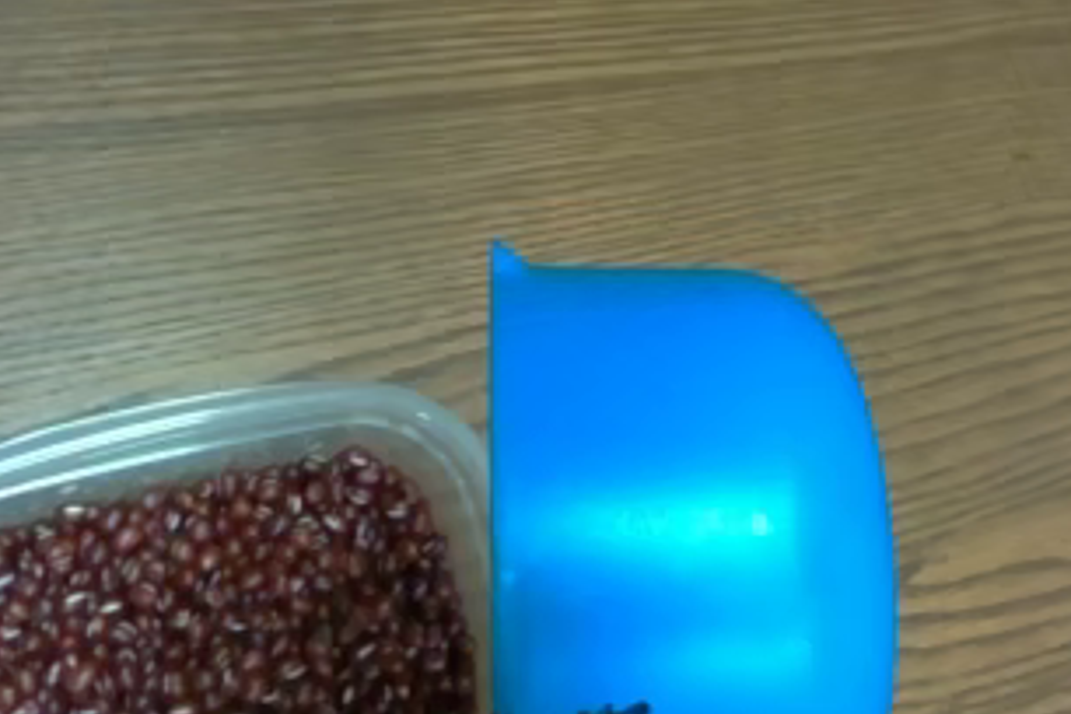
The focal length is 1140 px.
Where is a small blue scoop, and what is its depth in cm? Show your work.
Pixel: (691, 509)
Edge pixels: (498, 551), (890, 551)
Size in the image = 890 - 498 = 392 px
Physical size ≈ 4.2 cm
Distance from the camera = focal length · physical size / size in the image = 1140 · 4.2 / 392 = 12.2 cm
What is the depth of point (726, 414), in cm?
12.6
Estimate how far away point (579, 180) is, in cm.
40.4
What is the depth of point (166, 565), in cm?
28.1
